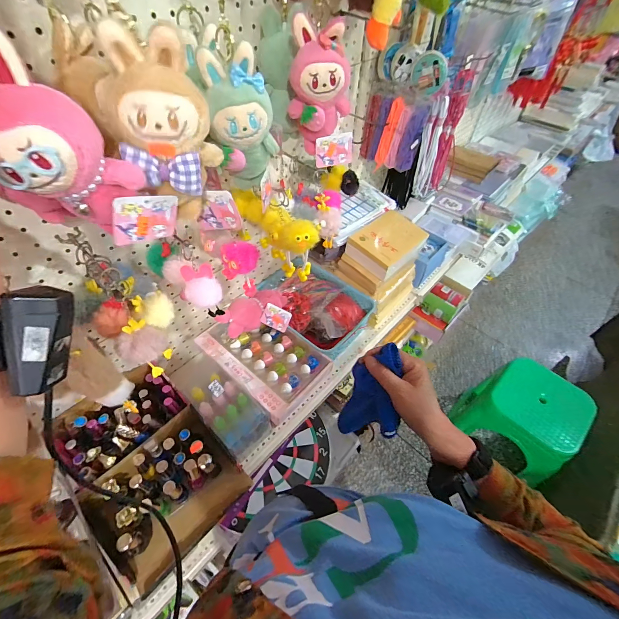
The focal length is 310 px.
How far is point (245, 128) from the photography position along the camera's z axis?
365 millimetres

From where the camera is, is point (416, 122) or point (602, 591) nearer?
point (602, 591)

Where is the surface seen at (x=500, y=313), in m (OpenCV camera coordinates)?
(1.121, 0.024, 1.811)

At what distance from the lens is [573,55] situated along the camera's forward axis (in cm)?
122.0

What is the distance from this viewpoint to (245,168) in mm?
423

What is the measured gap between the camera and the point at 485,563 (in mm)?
245

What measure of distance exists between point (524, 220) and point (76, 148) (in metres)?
1.738

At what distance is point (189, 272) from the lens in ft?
1.494

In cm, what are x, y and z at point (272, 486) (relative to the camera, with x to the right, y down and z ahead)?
(-8.9, 43.1, 75.3)

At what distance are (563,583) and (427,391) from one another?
0.651ft

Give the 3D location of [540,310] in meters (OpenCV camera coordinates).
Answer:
(1.359, 0.007, 1.818)

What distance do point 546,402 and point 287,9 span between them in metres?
1.278

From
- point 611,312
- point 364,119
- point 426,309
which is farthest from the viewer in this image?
point 611,312

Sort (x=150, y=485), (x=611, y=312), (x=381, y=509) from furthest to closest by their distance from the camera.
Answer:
(x=611, y=312) > (x=150, y=485) > (x=381, y=509)

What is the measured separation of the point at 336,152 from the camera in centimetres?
51.5

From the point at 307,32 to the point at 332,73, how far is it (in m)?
0.054

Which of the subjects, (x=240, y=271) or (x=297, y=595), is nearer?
(x=297, y=595)

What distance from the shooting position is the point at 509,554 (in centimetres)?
25.3

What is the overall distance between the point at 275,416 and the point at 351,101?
0.689 metres

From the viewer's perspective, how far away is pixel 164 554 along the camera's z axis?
20.89 inches

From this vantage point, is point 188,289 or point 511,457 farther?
point 511,457

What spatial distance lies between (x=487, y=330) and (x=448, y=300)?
0.867 metres

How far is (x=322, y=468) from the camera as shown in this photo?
0.783 metres
